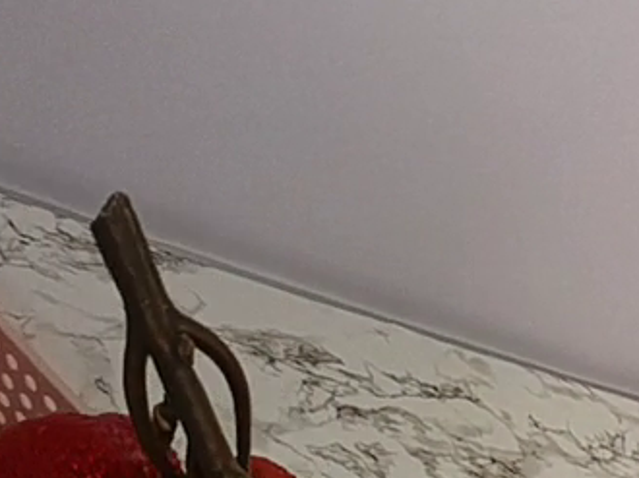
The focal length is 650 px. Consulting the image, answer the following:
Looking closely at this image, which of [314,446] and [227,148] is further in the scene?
[227,148]

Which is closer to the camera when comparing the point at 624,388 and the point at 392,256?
the point at 392,256

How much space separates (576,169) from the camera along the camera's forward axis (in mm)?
542

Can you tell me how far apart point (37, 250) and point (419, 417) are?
1.075 ft

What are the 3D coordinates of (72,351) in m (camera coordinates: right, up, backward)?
(-0.164, -0.071, -0.407)

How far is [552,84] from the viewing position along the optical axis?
1.613 feet

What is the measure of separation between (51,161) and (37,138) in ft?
0.074

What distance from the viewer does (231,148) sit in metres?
0.508

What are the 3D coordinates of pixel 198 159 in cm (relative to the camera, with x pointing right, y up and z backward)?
(-9.6, 6.3, -51.2)

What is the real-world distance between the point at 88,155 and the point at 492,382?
0.418 metres

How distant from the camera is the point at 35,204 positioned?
50.1cm

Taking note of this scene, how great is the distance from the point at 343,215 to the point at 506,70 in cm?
18.1

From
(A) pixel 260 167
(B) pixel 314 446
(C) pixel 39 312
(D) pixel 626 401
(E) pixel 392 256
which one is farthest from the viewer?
(D) pixel 626 401

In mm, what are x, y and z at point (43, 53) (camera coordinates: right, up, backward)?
(-207, 138, -446)

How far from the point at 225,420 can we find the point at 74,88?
0.878ft

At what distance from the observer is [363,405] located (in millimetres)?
499

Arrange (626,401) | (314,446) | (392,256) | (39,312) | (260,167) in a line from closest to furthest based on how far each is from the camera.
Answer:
(39,312)
(314,446)
(260,167)
(392,256)
(626,401)

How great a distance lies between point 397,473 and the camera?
459 mm

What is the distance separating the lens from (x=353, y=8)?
0.449 metres

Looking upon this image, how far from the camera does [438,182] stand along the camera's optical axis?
541mm

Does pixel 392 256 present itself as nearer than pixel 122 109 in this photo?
No

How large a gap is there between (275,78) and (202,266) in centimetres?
16.5

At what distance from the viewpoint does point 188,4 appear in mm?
437
